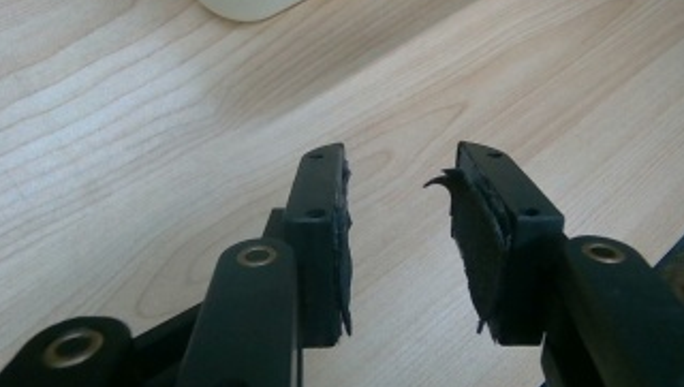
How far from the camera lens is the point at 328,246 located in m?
0.08

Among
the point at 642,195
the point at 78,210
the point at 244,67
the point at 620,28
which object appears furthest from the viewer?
the point at 620,28

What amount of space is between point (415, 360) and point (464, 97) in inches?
5.08

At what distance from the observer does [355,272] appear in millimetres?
201

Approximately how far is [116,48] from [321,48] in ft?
0.30

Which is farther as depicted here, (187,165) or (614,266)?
(187,165)

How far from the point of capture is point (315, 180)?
0.10 meters

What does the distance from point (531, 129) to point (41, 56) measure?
227 millimetres

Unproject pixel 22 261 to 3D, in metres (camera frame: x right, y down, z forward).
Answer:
(-0.119, 0.026, 0.179)

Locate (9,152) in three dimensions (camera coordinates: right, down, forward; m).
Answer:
(-0.130, -0.016, 0.188)

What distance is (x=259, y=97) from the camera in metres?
0.21

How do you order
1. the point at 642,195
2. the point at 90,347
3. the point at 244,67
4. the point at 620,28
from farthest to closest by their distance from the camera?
1. the point at 620,28
2. the point at 642,195
3. the point at 244,67
4. the point at 90,347

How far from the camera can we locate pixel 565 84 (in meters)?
0.25

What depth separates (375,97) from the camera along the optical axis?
8.78 inches

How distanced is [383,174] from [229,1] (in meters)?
0.10

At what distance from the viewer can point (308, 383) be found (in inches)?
7.37

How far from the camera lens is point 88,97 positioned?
198 mm

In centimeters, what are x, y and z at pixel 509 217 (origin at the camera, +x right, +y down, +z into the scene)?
(2.9, 0.4, 7.9)

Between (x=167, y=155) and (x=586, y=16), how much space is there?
24.1cm

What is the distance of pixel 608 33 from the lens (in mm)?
261

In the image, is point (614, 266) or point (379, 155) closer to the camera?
point (614, 266)

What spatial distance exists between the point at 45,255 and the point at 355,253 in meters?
0.12

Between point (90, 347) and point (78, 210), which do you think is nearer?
point (90, 347)
